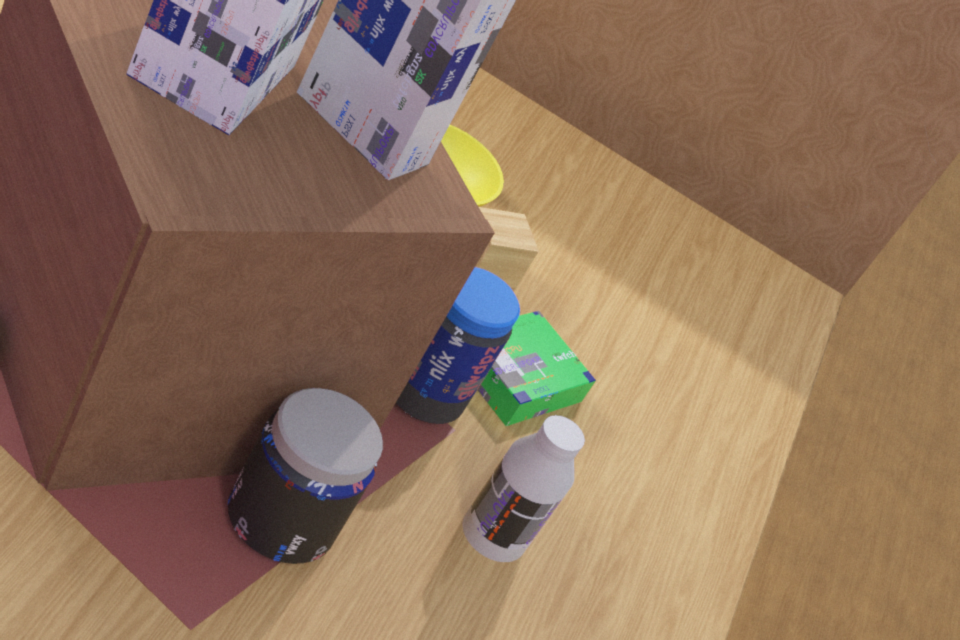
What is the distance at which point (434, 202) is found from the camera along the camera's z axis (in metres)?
1.03

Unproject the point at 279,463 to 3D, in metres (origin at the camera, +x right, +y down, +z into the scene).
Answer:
(-0.123, 0.088, 1.028)

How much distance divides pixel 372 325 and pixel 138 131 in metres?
0.19

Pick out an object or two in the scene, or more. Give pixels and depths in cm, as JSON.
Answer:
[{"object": "box", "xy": [534, 373], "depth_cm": 127.6}, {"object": "jar", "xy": [305, 476], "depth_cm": 102.3}]

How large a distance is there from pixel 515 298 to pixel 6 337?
13.77 inches

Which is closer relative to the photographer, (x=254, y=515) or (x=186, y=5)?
(x=186, y=5)

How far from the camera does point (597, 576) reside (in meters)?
1.19

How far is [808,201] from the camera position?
1.62 meters

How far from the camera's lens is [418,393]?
3.949 ft

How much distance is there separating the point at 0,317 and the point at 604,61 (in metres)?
0.72

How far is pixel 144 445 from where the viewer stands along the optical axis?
1.05 meters

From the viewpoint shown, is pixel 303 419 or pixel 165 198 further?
pixel 303 419

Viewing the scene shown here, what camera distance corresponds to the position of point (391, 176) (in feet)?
3.35

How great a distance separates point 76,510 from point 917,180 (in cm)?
88.0

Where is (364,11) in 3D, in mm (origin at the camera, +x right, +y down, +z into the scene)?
(-68, -182, 990)

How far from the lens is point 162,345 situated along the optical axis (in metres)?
0.98

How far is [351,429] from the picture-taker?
41.31 inches

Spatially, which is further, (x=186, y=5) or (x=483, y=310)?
(x=483, y=310)
